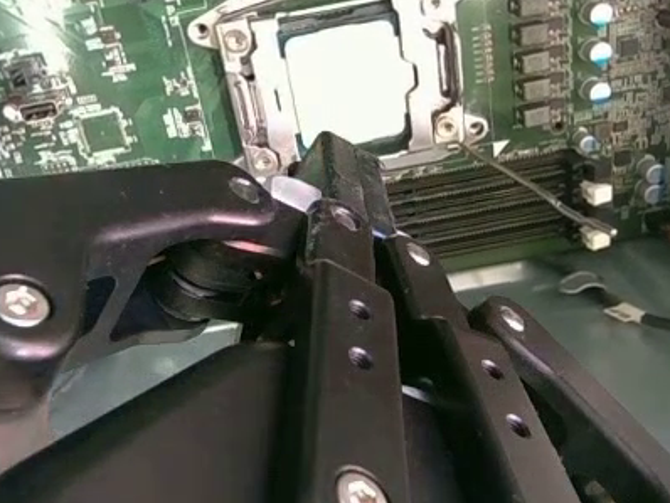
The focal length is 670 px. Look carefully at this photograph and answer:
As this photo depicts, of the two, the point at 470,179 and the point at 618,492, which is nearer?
the point at 618,492

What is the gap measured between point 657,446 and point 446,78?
6.65 inches

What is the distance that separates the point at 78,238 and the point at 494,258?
0.765 feet

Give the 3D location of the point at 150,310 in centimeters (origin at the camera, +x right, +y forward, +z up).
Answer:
(-2.9, 10.5, -0.9)

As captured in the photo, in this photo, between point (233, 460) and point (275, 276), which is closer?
point (233, 460)

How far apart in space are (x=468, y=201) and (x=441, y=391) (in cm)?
18.9

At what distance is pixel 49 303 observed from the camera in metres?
0.07

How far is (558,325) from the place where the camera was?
26.1 centimetres

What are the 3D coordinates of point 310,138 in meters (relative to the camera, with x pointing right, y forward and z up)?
(-0.009, 0.248, 0.042)

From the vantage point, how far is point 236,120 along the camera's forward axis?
0.25 meters

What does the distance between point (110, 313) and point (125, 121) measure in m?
0.17

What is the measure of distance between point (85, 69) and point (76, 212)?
6.76 inches

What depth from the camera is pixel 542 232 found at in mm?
287

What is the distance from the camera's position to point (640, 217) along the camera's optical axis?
0.29m

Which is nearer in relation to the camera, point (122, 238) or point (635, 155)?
point (122, 238)

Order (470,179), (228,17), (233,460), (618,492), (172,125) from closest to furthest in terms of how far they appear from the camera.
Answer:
(233,460)
(618,492)
(228,17)
(172,125)
(470,179)

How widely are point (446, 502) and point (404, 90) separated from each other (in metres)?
0.19

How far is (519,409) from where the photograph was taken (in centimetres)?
9.1

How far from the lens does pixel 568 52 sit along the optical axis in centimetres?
24.9

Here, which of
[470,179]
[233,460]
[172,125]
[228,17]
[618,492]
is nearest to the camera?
[233,460]

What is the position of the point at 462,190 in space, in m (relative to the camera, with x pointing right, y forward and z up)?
(0.051, 0.272, 0.025)

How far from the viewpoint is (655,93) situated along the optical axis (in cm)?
26.2

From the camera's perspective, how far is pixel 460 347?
0.322ft
